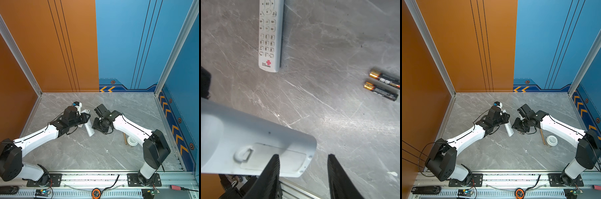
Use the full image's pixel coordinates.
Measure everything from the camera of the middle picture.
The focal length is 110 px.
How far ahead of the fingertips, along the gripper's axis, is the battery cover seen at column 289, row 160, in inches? Something like 0.4 inches.
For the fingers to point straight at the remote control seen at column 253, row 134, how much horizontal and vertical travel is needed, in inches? About 1.6 inches to the left and 0.9 inches up.
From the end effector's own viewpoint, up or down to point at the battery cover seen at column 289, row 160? That's a move down.
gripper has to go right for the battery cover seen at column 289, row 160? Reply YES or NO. NO
